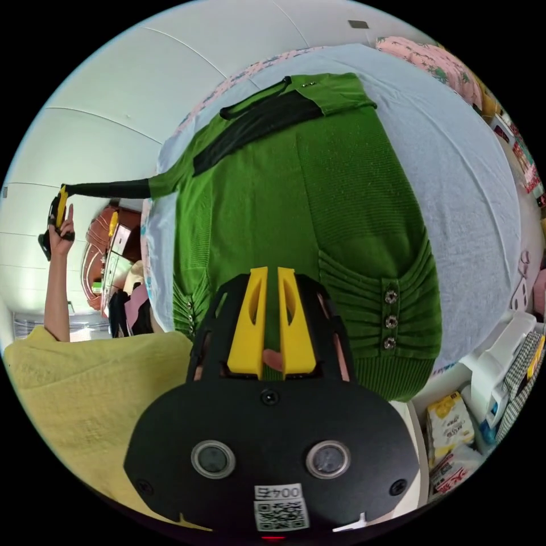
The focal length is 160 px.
distance camera to the spot at [232, 151] (m) ... 0.308
real distance the spot at [305, 214] to the spot at [209, 161] (m) ... 0.327
camera-to-spot at [163, 164] distance (m) ... 0.534
measured depth of the spot at [359, 154] (m) ... 0.186
the spot at [305, 214] distance from lens (m) ... 0.228
the spot at [136, 240]/the spot at [209, 161] farther from lens ... spot at [136, 240]
